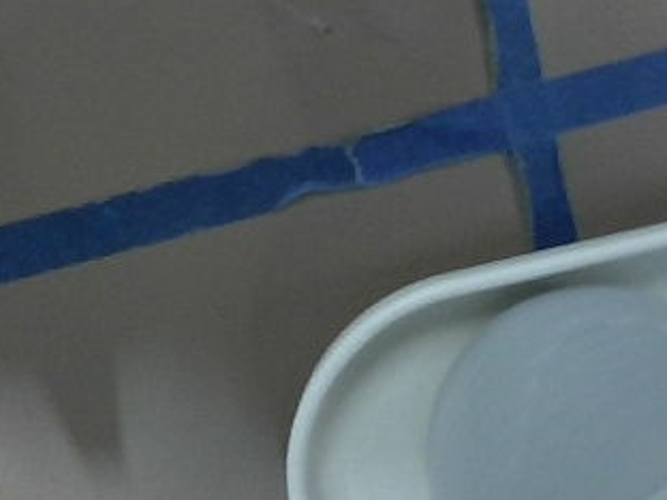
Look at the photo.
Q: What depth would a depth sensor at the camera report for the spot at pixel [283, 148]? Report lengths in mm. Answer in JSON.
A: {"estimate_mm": 171}
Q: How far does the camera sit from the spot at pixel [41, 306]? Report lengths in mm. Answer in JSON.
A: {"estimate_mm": 172}
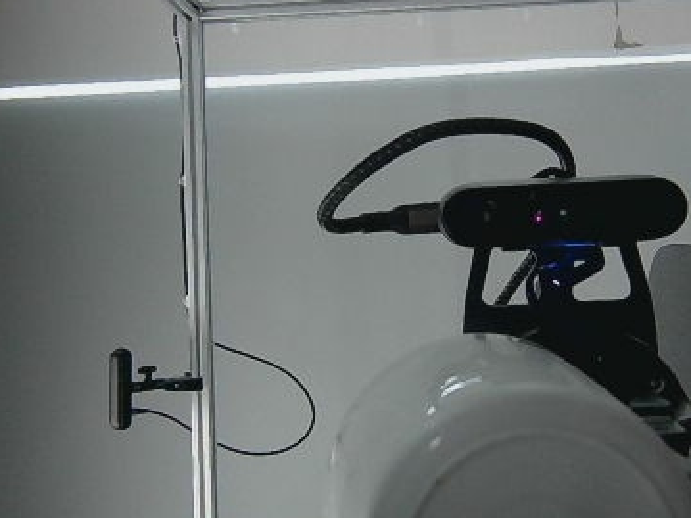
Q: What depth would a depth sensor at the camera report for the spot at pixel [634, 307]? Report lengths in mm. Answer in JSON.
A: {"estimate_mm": 307}
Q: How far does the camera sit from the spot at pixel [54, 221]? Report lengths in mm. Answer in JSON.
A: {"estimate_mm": 2737}
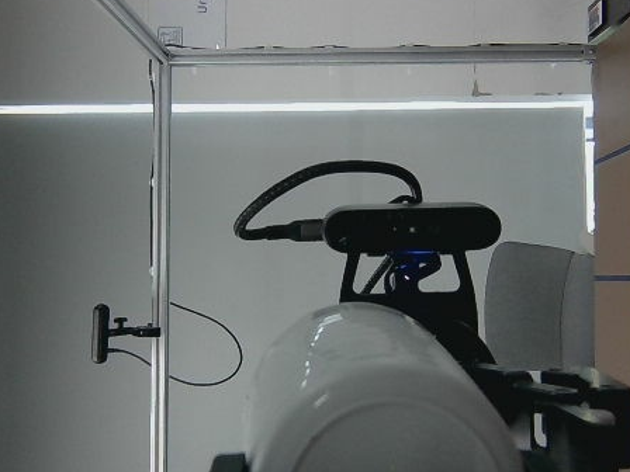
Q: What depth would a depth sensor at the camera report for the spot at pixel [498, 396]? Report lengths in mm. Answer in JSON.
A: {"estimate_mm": 242}
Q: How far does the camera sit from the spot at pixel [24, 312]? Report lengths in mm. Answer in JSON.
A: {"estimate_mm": 2669}
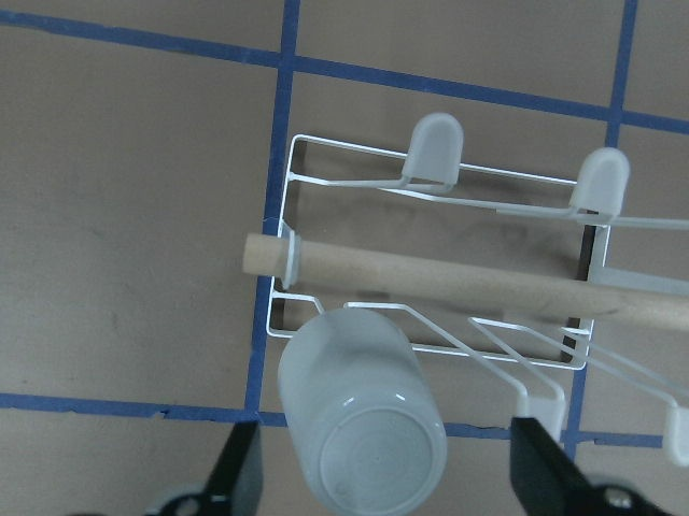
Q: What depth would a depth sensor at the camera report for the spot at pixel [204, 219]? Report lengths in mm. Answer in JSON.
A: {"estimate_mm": 328}
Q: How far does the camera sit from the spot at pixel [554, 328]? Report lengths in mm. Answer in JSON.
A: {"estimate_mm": 365}
